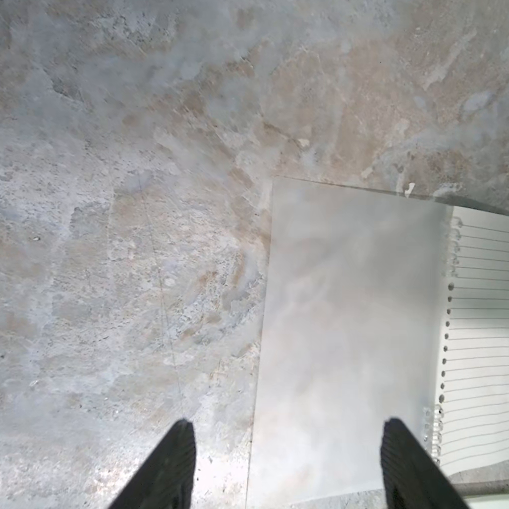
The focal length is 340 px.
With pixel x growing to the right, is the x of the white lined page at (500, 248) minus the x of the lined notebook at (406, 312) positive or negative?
positive
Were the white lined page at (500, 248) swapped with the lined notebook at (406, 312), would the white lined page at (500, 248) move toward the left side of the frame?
yes
